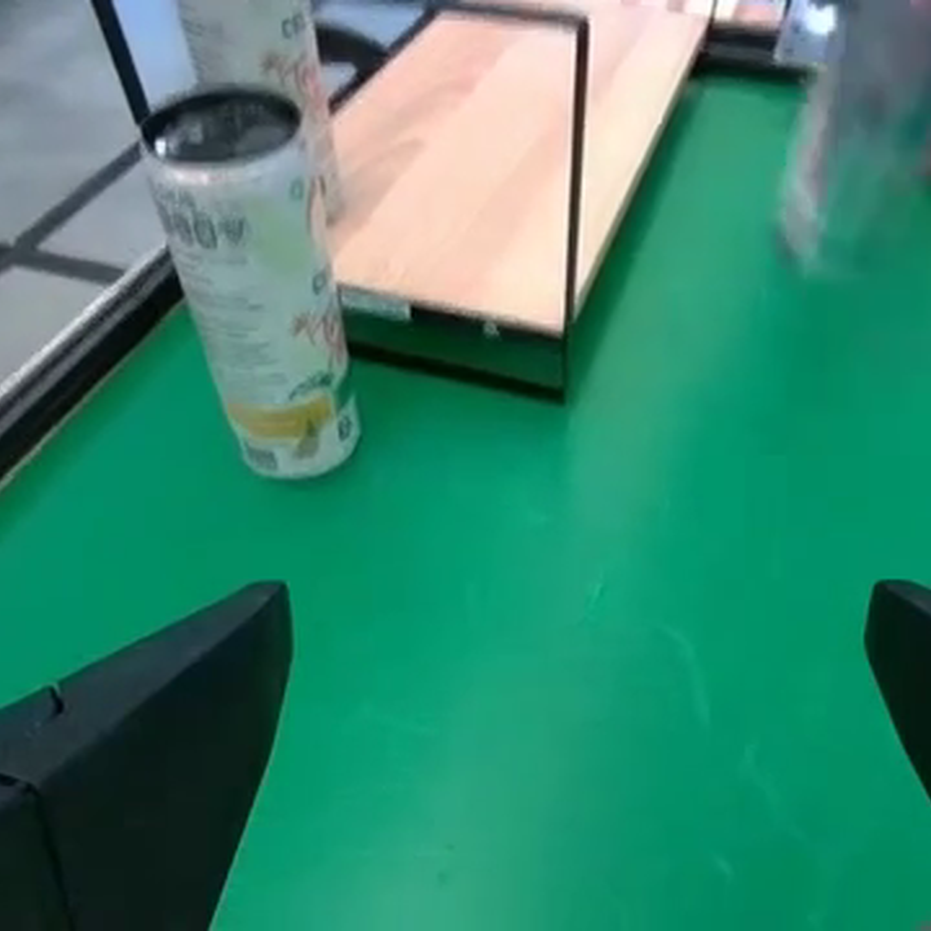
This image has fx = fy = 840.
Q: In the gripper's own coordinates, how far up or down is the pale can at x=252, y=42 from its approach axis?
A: up by 10.6cm
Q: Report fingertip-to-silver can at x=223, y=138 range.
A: 23.7cm
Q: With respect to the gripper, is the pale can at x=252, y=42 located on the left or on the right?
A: left
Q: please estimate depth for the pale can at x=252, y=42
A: 34.6cm
